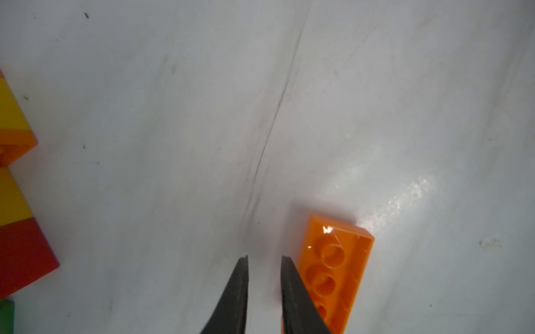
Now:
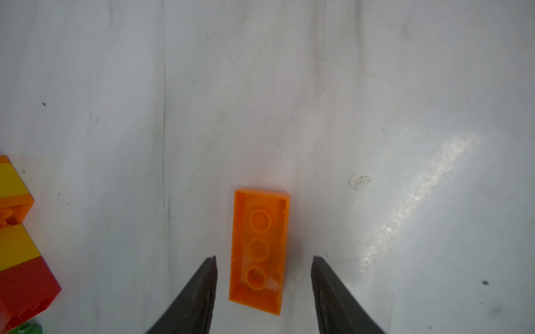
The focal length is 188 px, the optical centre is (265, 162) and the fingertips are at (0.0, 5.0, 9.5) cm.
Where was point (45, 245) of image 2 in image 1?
[42, 204]
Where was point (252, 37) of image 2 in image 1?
[428, 50]
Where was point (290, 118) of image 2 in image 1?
[441, 158]
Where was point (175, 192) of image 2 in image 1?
[268, 193]
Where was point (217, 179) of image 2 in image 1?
[329, 195]
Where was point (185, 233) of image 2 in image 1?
[267, 243]
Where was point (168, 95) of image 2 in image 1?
[294, 76]
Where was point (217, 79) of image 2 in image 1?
[367, 83]
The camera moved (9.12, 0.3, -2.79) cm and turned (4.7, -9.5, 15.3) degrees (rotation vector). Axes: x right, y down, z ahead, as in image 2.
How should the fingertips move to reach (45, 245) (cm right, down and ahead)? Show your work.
Same point in image 1: (42, 204)
Lens distortion: small
With the camera's turn undone = (42, 204) rotated by (-4.7, 9.5, -15.3) degrees = (117, 260)
Parallax in x = 117 - 45 = 72 px
Pixels from centre = 117 - 265 = -148 px
Depth = (focal length * move right - pixels from centre * move ahead) / parallax = (188 * 9.12 - (-148) * (-2.79)) / 72 = (1714.56 - 412.92) / 72 = 1301.64 / 72 = 18.1 cm
Right of the camera: about -21.3 cm
Down from the camera: about 7.5 cm
From the fingertips = (right, down, depth) - fingertips = (-21.3, 7.5, 18.1) - (0.0, 5.0, 9.5) = (-21.3, 2.5, 8.6) cm
Is that point where the fingertips would close? no
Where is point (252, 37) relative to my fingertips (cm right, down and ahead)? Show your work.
Same point in image 1: (428, 50)
Lens distortion: small
With the camera's turn undone = (428, 50) rotated by (-4.7, 9.5, -15.3) degrees = (439, 8)
Parallax in x = 439 - 252 = 187 px
Pixels from centre = 439 - 265 = 174 px
Depth = (focal length * move right - pixels from centre * move ahead) / parallax = (188 * 9.12 - 174 * (-2.79)) / 187 = (1714.56 - (-485.46)) / 187 = 2200.02 / 187 = 11.8 cm
Right of the camera: about -0.8 cm
Down from the camera: about -7.4 cm
From the fingertips = (right, down, depth) - fingertips = (-0.8, -7.4, 11.8) - (0.0, 5.0, 9.5) = (-0.8, -12.4, 2.3) cm
Is that point where the fingertips would close? no
